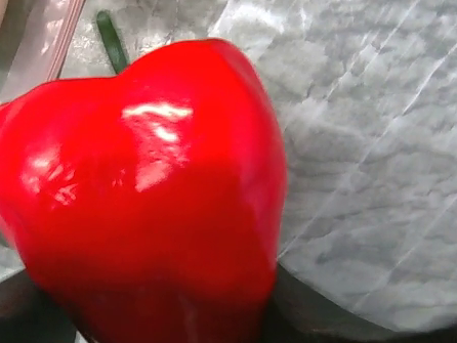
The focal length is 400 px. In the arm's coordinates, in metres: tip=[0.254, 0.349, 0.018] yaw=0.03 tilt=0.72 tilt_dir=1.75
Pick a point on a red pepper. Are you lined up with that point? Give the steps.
Red pepper: pixel (144, 211)
Going straight down, the gripper lands at: (163, 248)
Gap right in the picture: about 0.008 m (as if seen from straight overhead; perspective puts the point's pixel left of the landing spot)
Gap up in the picture: about 0.027 m
Picture right, in the arm's axes = (cos(yaw), sin(yaw)) = (cos(0.03), sin(0.03)) = (1.000, 0.030)
Picture up, in the arm's axes = (-sin(yaw), cos(yaw)) = (-0.030, 1.000)
Move = gap right * picture right + gap up * picture up = 0.008 * (1.000, 0.030) + 0.027 * (-0.030, 1.000) = (0.007, 0.027) m
Goal = tip + move = (0.254, 0.349) + (0.007, 0.027) = (0.261, 0.376) m
Distance to move = sqrt(0.007^2 + 0.027^2) = 0.028 m
Lined up (within 0.02 m)? 0.028 >= 0.02, so no
